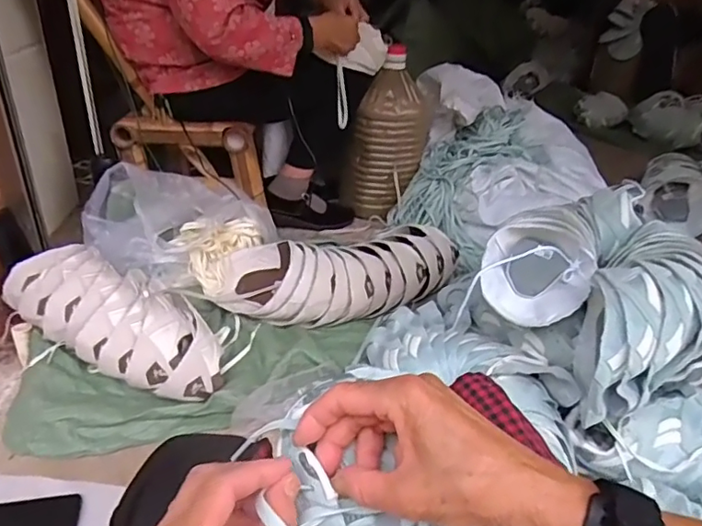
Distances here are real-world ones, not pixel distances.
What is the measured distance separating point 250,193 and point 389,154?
14.04 inches

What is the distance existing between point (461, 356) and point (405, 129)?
643mm

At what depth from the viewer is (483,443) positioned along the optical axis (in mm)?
296

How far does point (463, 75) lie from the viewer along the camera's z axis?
58.60 inches

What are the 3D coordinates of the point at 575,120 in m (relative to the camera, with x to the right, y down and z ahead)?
(0.856, -0.542, 2.096)

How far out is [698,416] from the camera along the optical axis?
30.74 inches

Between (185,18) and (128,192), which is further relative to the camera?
(128,192)

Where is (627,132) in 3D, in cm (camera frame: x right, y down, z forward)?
(106.1, -49.9, 210.5)

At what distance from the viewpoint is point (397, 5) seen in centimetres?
209.8

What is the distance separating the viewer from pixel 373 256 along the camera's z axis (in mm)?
1038

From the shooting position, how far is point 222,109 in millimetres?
1116

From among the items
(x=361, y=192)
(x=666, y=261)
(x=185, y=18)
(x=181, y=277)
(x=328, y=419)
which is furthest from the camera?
(x=361, y=192)

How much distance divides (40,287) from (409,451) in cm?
82.2

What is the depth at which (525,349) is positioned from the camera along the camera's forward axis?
853 millimetres

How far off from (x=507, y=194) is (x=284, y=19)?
0.618 m

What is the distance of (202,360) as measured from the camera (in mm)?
869

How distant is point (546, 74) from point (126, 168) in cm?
210.3

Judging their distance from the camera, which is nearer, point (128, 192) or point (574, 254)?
point (574, 254)

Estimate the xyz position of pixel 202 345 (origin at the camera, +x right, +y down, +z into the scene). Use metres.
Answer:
(-0.239, 0.133, 0.887)

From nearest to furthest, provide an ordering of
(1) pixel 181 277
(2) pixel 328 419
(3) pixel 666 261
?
(2) pixel 328 419, (3) pixel 666 261, (1) pixel 181 277

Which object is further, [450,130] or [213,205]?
[450,130]

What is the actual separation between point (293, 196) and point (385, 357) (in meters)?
0.560

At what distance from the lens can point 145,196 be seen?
111.1 cm
